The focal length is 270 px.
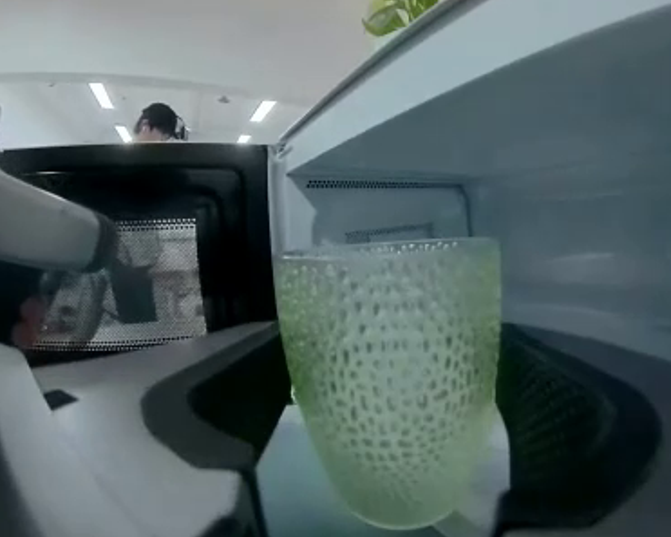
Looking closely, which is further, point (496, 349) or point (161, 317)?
point (161, 317)

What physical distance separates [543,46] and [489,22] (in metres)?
0.021

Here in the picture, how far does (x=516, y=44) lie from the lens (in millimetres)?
48

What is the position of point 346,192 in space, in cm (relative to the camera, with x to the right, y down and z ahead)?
(0.9, -7.3, 25.8)

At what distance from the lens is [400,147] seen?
154 millimetres

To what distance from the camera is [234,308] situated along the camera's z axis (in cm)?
24.9

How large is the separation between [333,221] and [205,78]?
285.9cm

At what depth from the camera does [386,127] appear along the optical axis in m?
0.116

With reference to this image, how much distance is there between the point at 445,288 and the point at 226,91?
10.224 ft

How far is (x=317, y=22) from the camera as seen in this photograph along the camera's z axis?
2324mm

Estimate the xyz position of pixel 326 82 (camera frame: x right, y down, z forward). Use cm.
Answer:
(-18.6, -209.1, 266.9)

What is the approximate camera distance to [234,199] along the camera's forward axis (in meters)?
0.227

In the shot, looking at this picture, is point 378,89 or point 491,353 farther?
point 378,89

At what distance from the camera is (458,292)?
6.3 cm

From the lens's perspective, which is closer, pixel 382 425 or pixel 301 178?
pixel 382 425

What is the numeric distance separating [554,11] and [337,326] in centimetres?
10.0

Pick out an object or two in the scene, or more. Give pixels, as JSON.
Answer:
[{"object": "pale green dimpled glass cup", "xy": [393, 378]}]

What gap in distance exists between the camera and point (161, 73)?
1.952 metres
